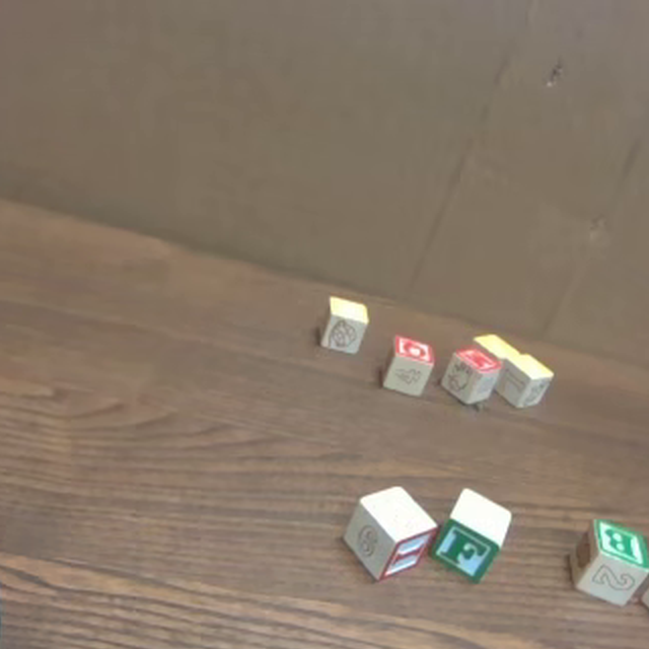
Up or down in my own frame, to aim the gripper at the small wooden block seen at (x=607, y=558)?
down
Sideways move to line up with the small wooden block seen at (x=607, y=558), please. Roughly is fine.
15 cm to the right
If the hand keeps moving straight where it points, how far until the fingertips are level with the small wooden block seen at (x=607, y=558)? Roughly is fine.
20 cm
